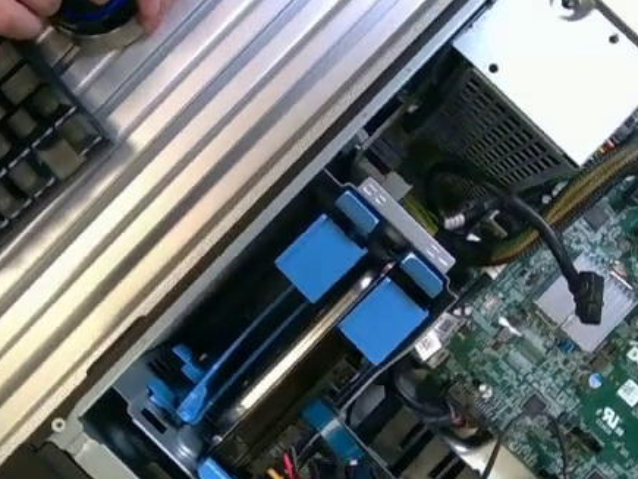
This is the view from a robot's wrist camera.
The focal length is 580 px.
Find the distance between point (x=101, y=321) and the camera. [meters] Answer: ~0.361 m.
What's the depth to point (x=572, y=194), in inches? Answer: ~10.5 in.
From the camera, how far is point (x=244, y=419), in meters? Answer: ~0.208 m.
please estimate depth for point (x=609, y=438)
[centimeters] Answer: ~34.2 cm.
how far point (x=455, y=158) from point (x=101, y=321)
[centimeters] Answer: ~23.7 cm.
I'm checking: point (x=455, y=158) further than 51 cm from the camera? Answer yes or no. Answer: No.
